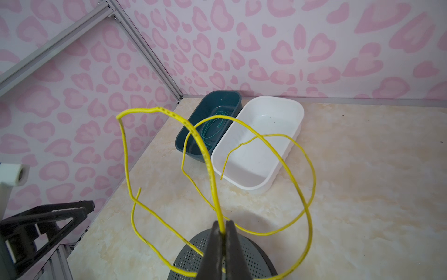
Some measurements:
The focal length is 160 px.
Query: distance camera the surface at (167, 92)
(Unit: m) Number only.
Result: 0.799
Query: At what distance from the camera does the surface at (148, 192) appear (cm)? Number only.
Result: 52.5
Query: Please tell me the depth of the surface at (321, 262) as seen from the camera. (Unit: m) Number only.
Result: 0.264
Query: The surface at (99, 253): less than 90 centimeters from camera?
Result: yes
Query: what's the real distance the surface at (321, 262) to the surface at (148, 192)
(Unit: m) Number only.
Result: 0.493
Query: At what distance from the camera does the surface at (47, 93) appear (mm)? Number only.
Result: 489
